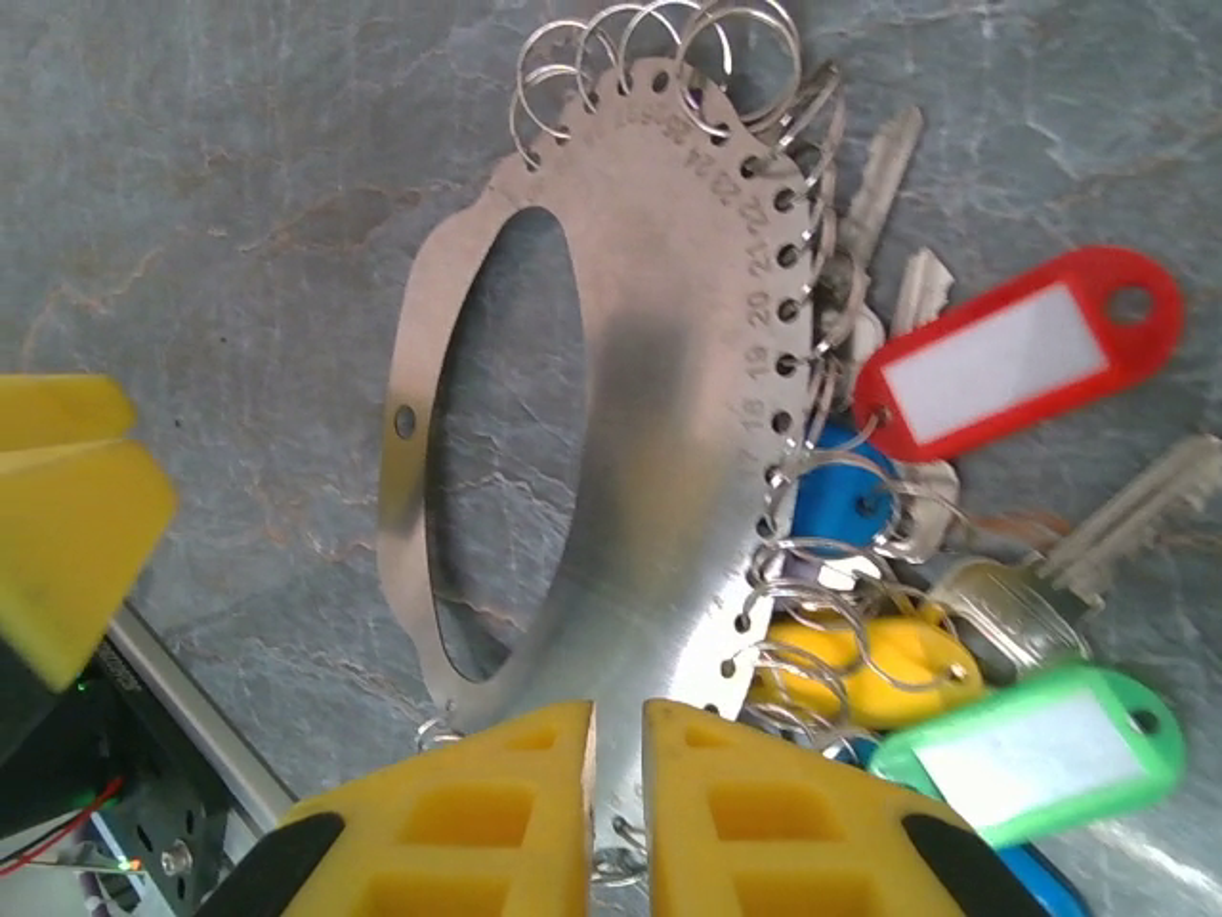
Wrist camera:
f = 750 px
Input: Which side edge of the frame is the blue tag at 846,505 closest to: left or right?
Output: right
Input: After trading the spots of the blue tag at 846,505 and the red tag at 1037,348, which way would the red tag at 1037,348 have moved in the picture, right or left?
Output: left
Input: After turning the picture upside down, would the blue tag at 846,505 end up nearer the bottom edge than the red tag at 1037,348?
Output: no
